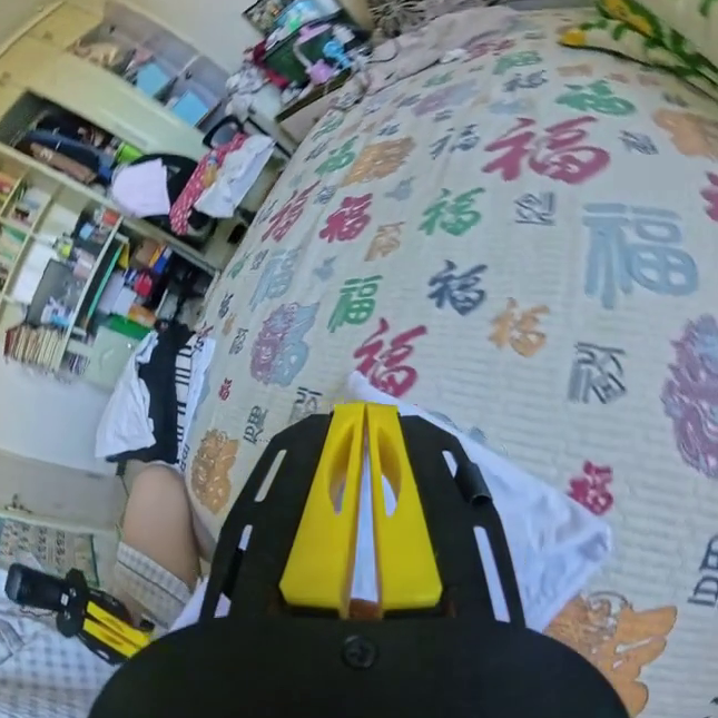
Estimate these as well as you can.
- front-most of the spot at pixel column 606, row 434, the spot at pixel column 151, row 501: the spot at pixel column 606, row 434
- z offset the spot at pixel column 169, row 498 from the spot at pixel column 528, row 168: 18 centimetres
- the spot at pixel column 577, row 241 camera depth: 31 centimetres
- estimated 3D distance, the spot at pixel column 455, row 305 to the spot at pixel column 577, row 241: 17 centimetres
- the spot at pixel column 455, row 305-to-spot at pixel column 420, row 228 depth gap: 9 centimetres
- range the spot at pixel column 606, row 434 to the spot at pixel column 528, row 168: 40 centimetres
